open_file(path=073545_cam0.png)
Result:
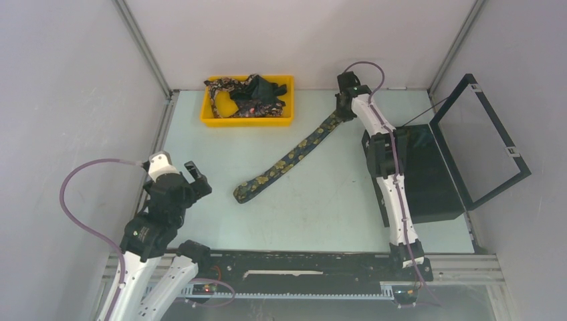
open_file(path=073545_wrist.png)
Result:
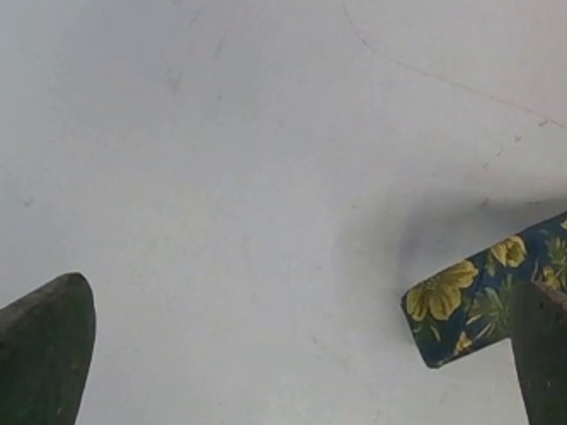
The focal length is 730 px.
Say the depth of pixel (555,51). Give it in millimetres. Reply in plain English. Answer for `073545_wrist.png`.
About 422 millimetres from the camera.
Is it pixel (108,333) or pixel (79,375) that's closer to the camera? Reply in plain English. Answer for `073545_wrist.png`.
It's pixel (79,375).
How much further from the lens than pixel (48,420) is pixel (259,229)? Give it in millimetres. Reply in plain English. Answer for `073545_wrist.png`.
I'd say 243 millimetres.
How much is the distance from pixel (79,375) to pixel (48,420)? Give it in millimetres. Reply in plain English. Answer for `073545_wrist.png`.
Somewhere around 18 millimetres.
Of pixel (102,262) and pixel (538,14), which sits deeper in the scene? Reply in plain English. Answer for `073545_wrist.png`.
Pixel (538,14) is further.
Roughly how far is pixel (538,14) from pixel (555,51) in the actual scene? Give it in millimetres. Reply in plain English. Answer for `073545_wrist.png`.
The distance is about 25 millimetres.
